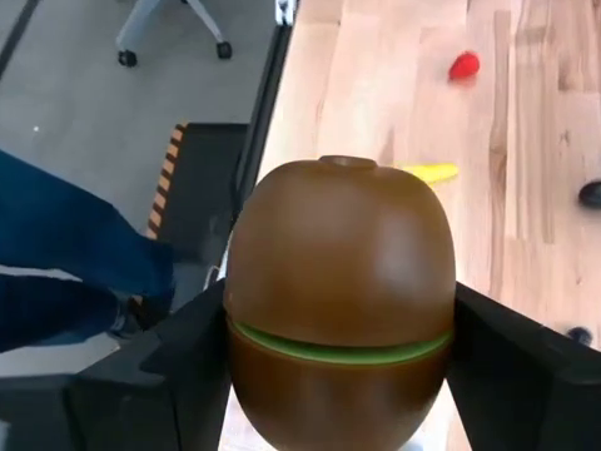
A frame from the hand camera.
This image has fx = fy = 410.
Is the surface at x=451, y=75 in excess of 18 centimeters from the lens? Return JSON.
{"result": true}
Tell me the distance from the viewpoint to the brown kiwi @ x=337, y=301. Give it in cm. Return JSON.
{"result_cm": 7.2}
What's the z-distance of the surface at x=361, y=67 from the camera, in cm? Return JSON.
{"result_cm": 42.5}
Is the surface at x=142, y=107 or is the surface at x=421, y=409 the farther one from the camera? Return JSON.
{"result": "surface at x=142, y=107"}
How much greater is the camera distance to the surface at x=500, y=133 than to the surface at x=354, y=276, in cm? Return JSON.
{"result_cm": 30.5}
